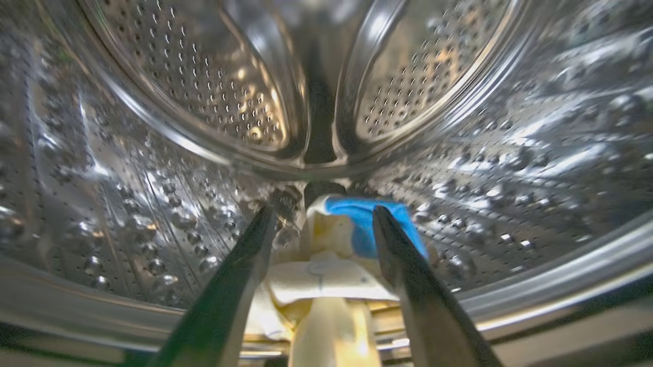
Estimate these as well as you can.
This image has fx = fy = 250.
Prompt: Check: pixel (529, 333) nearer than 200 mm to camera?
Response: Yep.

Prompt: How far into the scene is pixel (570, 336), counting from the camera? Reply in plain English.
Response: 100 mm.

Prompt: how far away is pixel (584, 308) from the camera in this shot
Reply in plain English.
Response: 101 mm from the camera.

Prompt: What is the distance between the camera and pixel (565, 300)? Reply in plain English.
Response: Estimated at 106 mm.

